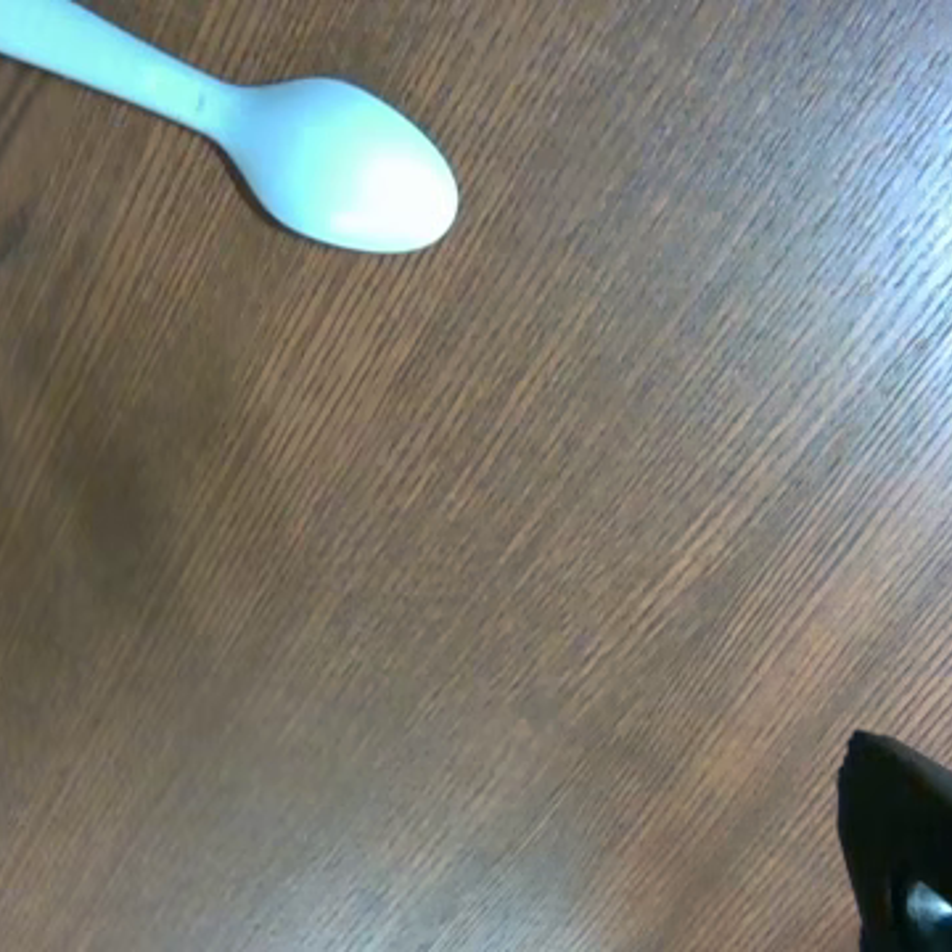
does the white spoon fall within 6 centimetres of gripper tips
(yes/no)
no
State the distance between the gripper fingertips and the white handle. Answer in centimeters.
16.4 centimetres
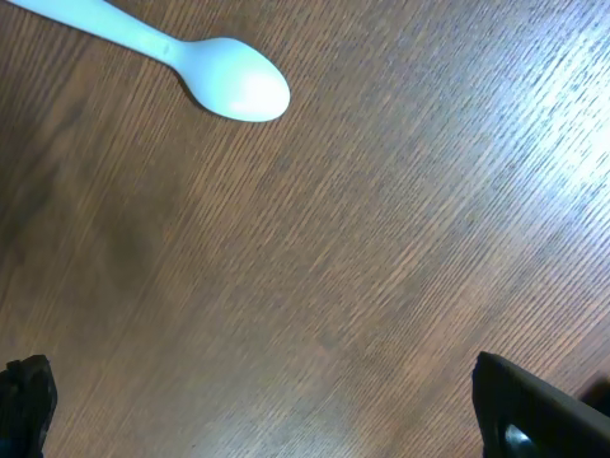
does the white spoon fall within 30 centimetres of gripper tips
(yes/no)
yes
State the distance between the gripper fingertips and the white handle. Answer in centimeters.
17.1 centimetres
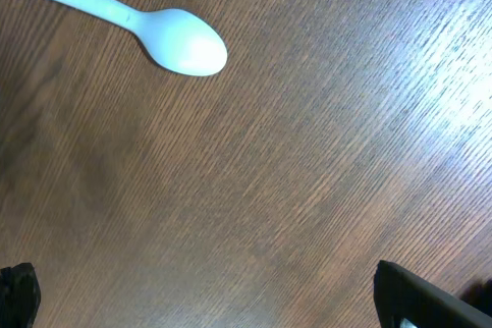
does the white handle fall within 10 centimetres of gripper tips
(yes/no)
no
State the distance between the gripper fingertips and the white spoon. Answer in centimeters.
14.0 centimetres
